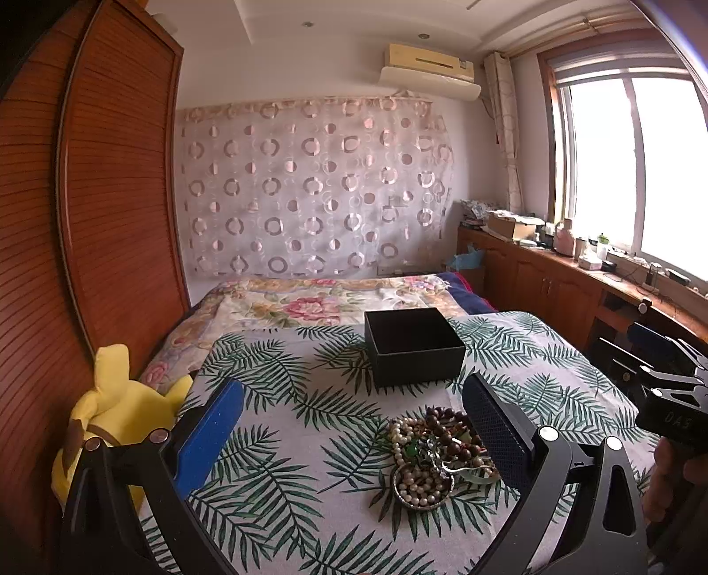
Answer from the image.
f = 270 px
From this vantage point, how far off is pixel column 199, row 115?
The camera is 1.596 m from pixel column 199, row 115.
What's the z-distance of pixel column 407, row 403 from the camera?
0.336 m, roughly.
Estimate the distance between the camera and the leaf-print cloth seen at column 283, row 447.
0.271 m, roughly.
Can you tell how far pixel column 323, row 366 is from the camera?
About 0.411 m from the camera.
Compared with pixel column 561, row 268, is pixel column 463, row 323 farther from the camera?
No.
Which lies at a shorter distance from the camera: pixel column 368, row 102 or pixel column 354, row 385?
Pixel column 354, row 385 is closest.
